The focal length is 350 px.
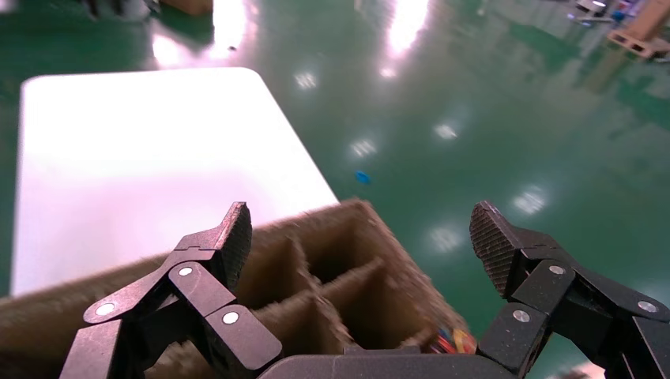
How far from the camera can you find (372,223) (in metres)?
0.416

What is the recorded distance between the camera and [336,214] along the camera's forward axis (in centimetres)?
41.4

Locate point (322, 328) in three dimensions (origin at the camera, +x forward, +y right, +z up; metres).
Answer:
(0.355, -0.015, -0.139)

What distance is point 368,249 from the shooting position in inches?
16.81

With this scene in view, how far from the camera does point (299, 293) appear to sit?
0.386m

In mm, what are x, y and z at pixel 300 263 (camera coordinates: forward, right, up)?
(381, -40, -77)

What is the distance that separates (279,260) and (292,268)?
2.0cm

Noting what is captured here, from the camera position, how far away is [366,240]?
1.405 ft

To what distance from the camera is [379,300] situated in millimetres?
420

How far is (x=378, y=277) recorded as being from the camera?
0.408m

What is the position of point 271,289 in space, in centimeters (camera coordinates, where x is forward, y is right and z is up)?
(42.6, -8.1, -11.9)

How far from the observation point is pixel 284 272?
41.1 cm

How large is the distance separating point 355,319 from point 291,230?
6.01 inches

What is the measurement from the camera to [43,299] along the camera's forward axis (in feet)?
0.881
